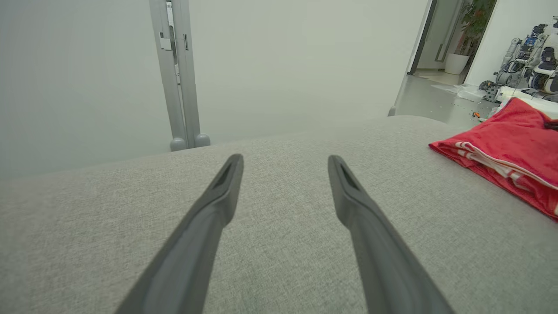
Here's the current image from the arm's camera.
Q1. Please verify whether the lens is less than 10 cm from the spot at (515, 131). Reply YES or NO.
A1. NO.

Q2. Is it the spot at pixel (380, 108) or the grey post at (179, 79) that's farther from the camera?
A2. The spot at pixel (380, 108).

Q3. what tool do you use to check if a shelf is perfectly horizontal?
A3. a spirit level

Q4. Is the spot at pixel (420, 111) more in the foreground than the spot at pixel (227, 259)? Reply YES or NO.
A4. NO.

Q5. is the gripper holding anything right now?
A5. no, nothing

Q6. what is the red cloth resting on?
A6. the red cloth is on the grey surface.

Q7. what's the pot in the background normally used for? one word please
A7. planting

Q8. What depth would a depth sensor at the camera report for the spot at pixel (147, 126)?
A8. Roughly 53.8 cm.

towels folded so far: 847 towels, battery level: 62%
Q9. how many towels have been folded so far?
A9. 847 towels

